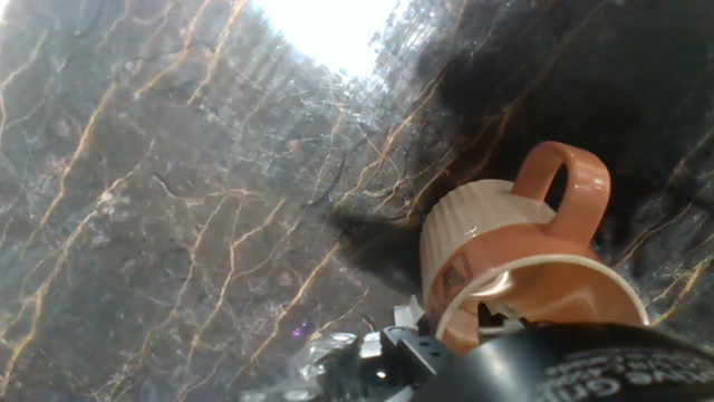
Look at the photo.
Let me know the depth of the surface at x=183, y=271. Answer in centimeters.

~30.0 cm

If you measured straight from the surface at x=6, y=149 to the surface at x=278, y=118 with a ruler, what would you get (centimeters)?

~15.2 cm

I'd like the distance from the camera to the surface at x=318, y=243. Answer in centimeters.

~29.1 cm

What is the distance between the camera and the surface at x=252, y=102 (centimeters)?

~26.6 cm

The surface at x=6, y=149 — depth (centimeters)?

~27.8 cm

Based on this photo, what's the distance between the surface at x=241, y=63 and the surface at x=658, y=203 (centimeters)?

~23.6 cm

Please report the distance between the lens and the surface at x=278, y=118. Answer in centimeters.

~26.8 cm

